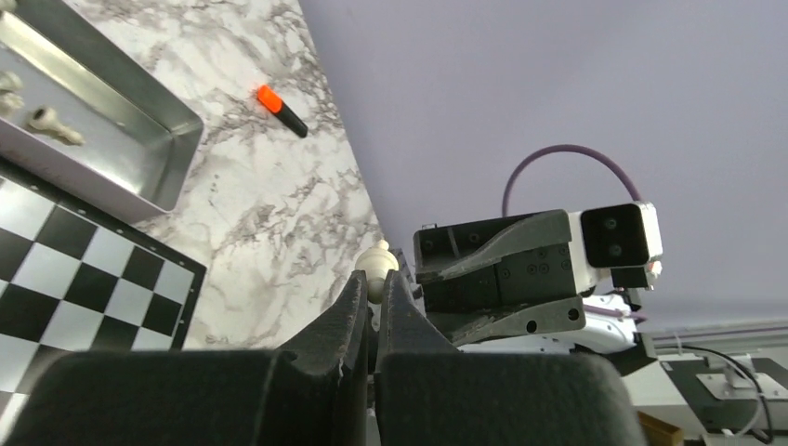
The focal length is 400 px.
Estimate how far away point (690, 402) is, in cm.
71.1
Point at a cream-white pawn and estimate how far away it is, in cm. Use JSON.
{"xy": [42, 121], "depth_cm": 30.1}
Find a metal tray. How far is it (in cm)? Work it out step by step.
Position in the image: (124, 171)
Opposite edges: (49, 180), (120, 50)
Span in the image = √((120 - 49)² + (180 - 50)²) = 148 px
Real span ≈ 12.4 cm
Depth = focal length × real span / span in the image = 400 × 12.4 / 148 = 33.5 cm
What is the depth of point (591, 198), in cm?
75.2
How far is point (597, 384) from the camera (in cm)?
3.2
